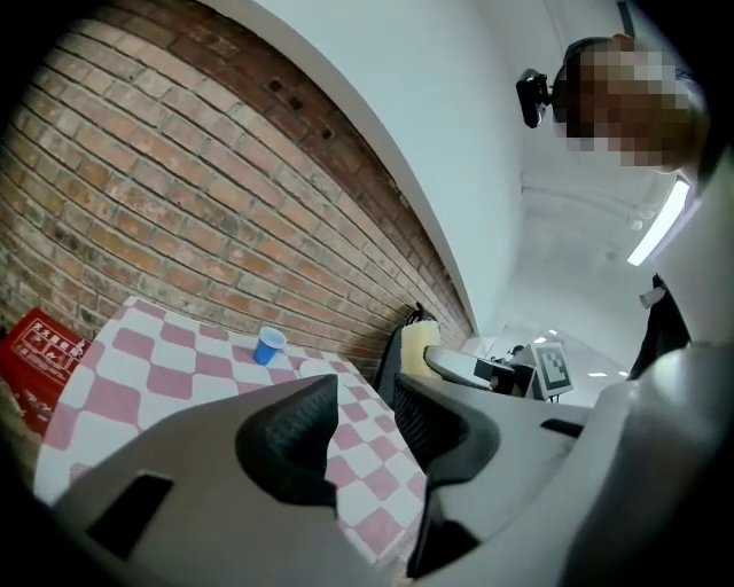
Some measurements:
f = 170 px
[request] Compute the depth of pixel (x=315, y=180) in camera coordinates. Report lengths in millimetres.
[reply] 434
[request] Which is closer to where the photo was taken from, pixel (x=474, y=272) or pixel (x=491, y=385)?
[reply] pixel (x=491, y=385)
[request] How far is pixel (x=358, y=253) from where the picture was taken, in millimetres?
[reply] 628
